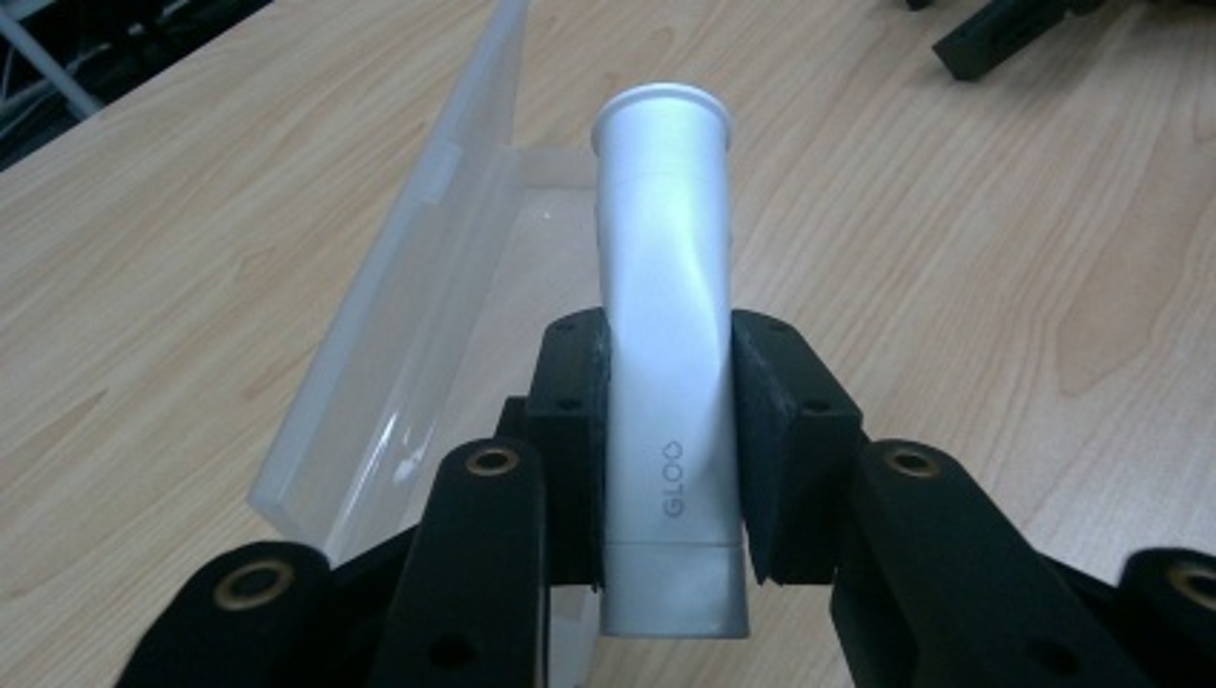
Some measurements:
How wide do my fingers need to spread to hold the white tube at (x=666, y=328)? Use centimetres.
1.8 centimetres

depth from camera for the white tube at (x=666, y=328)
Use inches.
3.8 inches

